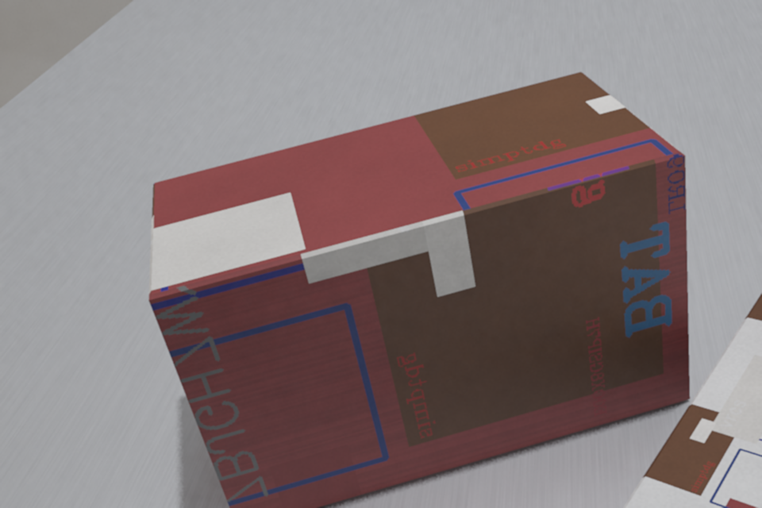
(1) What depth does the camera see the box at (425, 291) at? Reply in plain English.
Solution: The range from the camera to the box at (425, 291) is 21.4cm.
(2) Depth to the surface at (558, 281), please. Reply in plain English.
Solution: The distance between the camera and the surface at (558, 281) comes out to 22.0cm.
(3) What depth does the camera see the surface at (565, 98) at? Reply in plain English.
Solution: The depth of the surface at (565, 98) is 24.7cm.
